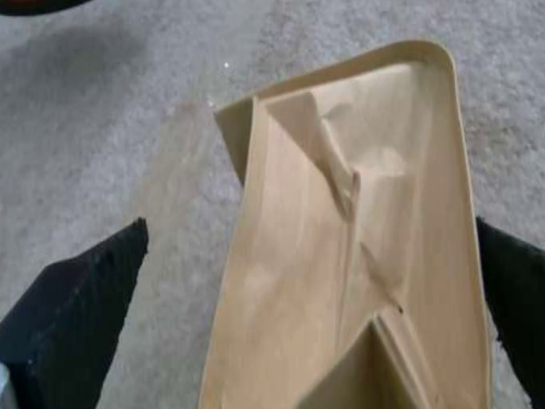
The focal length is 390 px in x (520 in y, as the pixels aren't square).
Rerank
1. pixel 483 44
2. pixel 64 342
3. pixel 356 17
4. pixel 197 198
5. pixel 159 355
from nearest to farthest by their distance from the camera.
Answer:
1. pixel 64 342
2. pixel 159 355
3. pixel 197 198
4. pixel 483 44
5. pixel 356 17

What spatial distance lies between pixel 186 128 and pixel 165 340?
0.132 m

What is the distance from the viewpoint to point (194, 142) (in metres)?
0.268

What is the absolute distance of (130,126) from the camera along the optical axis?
0.949ft

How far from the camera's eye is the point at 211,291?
0.637ft

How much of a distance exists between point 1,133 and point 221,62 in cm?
17.8

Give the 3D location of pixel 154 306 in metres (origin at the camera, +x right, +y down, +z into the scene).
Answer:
(-0.058, 0.038, 0.192)

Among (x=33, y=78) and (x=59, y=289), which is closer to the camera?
(x=59, y=289)

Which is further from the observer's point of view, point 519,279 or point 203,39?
point 203,39

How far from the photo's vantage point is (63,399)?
0.079m

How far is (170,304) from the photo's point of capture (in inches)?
7.57

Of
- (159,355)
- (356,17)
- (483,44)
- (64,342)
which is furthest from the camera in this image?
(356,17)

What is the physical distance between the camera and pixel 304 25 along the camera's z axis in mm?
341

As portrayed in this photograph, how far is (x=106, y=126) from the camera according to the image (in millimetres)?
293

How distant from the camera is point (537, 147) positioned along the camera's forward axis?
0.217 meters

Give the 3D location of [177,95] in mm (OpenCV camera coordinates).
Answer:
(-73, -63, 305)

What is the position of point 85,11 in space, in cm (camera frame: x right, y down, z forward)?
(-20.1, -15.6, 42.8)

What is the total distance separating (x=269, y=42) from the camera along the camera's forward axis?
0.333m

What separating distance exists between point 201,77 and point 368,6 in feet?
0.503

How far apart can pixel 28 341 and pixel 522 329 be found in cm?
11.3

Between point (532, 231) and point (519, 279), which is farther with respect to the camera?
point (532, 231)

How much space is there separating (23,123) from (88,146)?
0.249 ft

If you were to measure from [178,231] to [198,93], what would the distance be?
111mm
